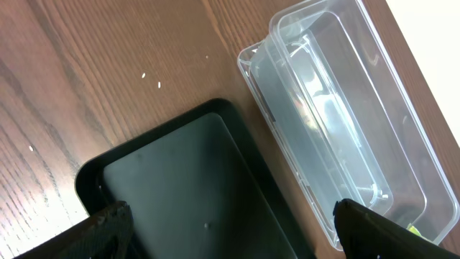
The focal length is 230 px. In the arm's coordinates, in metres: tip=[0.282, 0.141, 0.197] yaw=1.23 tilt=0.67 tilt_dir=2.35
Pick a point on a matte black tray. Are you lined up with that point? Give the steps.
Matte black tray: pixel (189, 175)
Where the gripper would land if it went straight down: (175, 178)
Offset right in the picture ~ 0.016 m
Offset up in the picture ~ 0.003 m
Picture right, in the arm's axes = (cos(yaw), sin(yaw)) = (cos(1.23), sin(1.23)) = (0.334, 0.942)
Picture up, in the arm's axes = (-sin(yaw), cos(yaw)) = (-0.942, 0.334)
Move = offset right * picture right + offset up * picture up = 0.016 * (0.334, 0.942) + 0.003 * (-0.942, 0.334) = (0.003, 0.016) m
Target = tip + move = (0.282, 0.141) + (0.003, 0.016) = (0.285, 0.157) m
Length of the move = sqrt(0.003**2 + 0.016**2) = 0.016 m
Lined up (within 0.02 m)? 0.016 < 0.02, so yes
